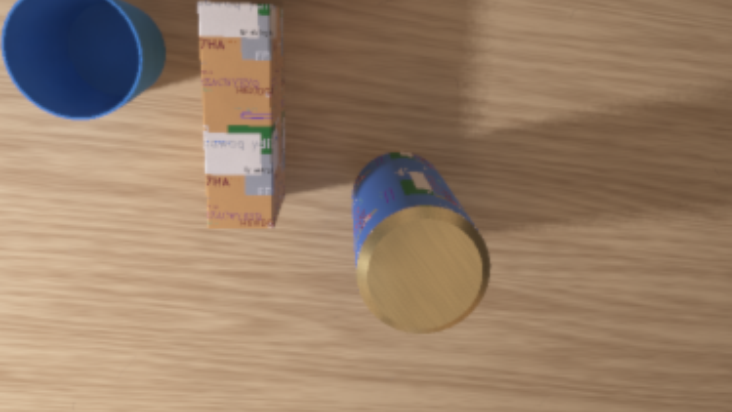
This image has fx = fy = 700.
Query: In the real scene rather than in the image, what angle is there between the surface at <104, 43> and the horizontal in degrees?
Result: 0 deg
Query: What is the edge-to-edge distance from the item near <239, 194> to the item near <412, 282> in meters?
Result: 0.04 m
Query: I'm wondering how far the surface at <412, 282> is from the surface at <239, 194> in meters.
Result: 0.10 m
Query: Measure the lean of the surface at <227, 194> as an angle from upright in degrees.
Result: 90 deg
